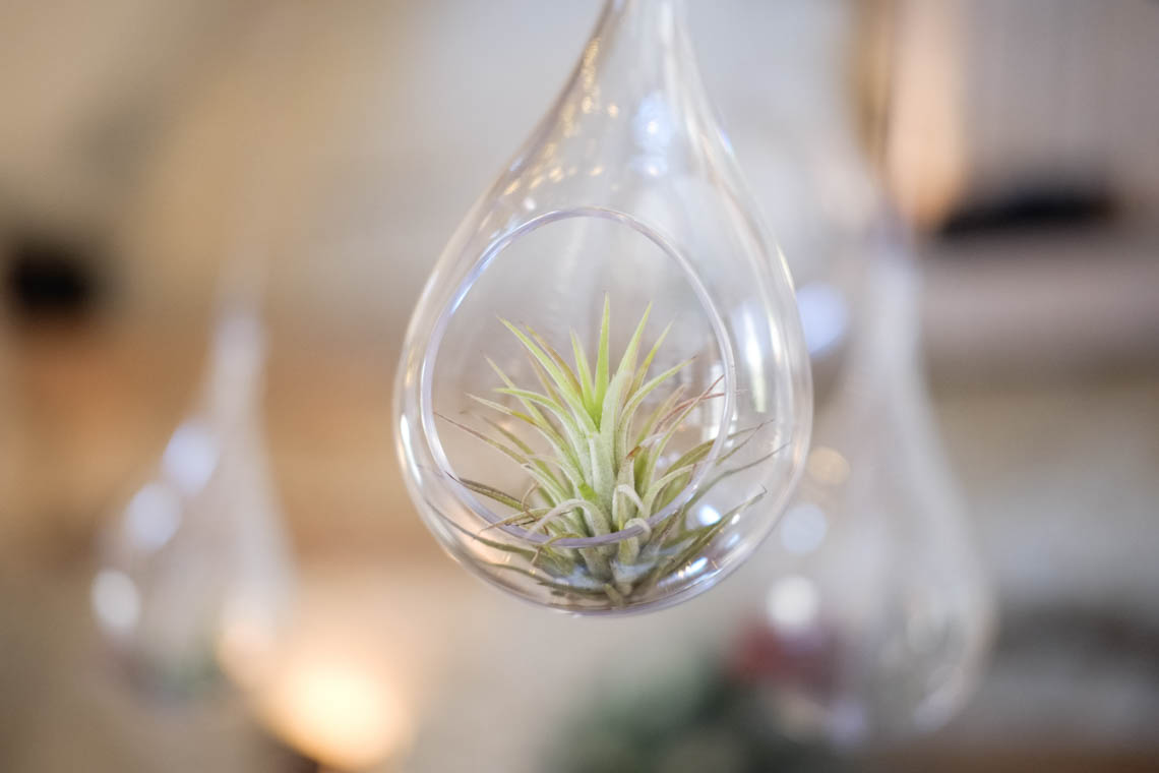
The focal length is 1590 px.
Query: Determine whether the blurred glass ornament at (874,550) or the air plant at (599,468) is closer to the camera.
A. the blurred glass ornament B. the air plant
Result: B.
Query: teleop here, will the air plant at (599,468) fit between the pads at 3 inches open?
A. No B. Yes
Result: B.
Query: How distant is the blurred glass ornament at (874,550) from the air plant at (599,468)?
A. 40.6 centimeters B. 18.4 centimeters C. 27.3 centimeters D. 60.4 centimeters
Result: B.
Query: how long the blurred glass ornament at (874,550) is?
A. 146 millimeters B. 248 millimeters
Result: A.
